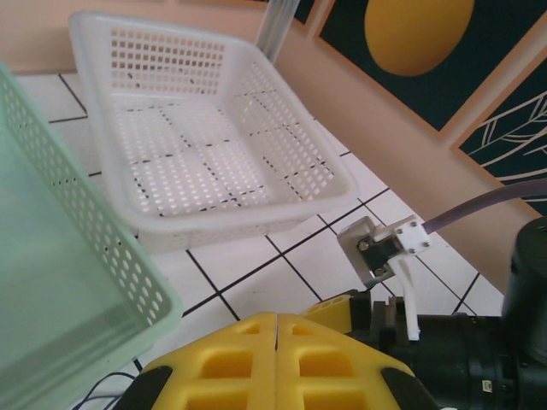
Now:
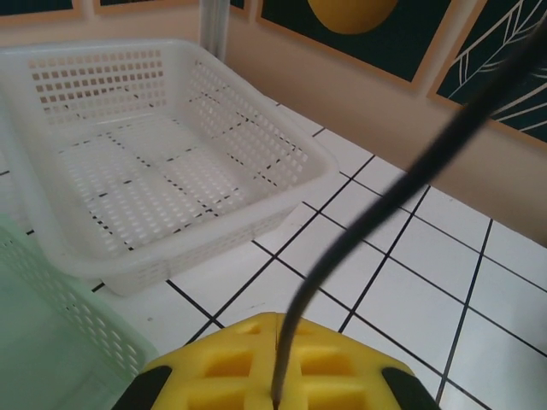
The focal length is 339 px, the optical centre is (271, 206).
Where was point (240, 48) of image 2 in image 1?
[292, 58]
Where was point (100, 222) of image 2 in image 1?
[139, 185]
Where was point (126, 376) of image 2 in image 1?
[142, 320]
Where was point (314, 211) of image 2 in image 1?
[325, 224]
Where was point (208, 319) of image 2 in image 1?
[215, 292]
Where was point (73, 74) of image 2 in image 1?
[145, 49]
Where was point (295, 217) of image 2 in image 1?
[307, 225]
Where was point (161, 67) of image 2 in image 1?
[221, 60]
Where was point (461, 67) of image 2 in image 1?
[486, 131]
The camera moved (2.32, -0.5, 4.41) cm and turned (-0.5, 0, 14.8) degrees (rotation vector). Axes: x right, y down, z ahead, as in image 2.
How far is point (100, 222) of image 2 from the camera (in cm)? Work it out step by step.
Same point in image 1: (139, 185)
Lens distortion: small
Without the rotation = (139, 185) rotated by (0.5, 0, -14.8) degrees = (138, 216)
Parallax in x = 138 − 100 = 38 px
Pixels from centre = 138 − 271 = -133 px
Depth = (focal length × move right − pixels from centre × move ahead) ÷ parallax = (339 × 2.32 − (-133) × 4.41) ÷ 38 = (786.48 − (-586.53)) ÷ 38 = 1373.01 ÷ 38 = 36.1 cm
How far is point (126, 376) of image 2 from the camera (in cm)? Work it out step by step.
Same point in image 1: (142, 320)
Lens distortion: small
Without the rotation = (142, 320) rotated by (0.5, 0, -14.8) degrees = (175, 346)
Parallax in x = 175 − 126 = 49 px
Pixels from centre = 175 − 271 = -96 px
Depth = (focal length × move right − pixels from centre × move ahead) ÷ parallax = (339 × 2.32 − (-96) × 4.41) ÷ 49 = (786.48 − (-423.36)) ÷ 49 = 1209.84 ÷ 49 = 24.7 cm
